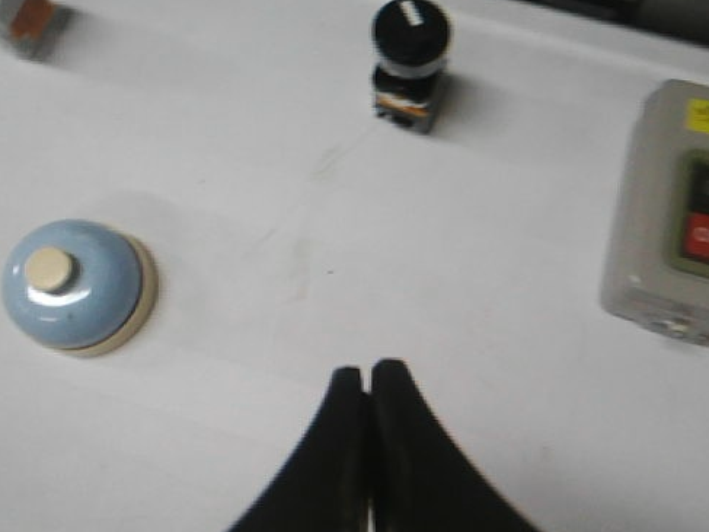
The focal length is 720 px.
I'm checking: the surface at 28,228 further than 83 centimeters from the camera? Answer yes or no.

No

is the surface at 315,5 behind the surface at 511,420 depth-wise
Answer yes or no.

Yes

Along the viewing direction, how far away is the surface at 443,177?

About 35.6 centimeters from the camera.

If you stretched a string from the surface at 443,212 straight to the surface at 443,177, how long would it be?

I get 1.9 centimeters.

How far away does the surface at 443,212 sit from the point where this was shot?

Close to 35.1 centimeters.

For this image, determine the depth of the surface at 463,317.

Depth: 33.7 centimeters.

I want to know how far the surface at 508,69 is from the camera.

About 37.0 centimeters from the camera.

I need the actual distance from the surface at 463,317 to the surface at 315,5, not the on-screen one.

Around 18.7 centimeters.

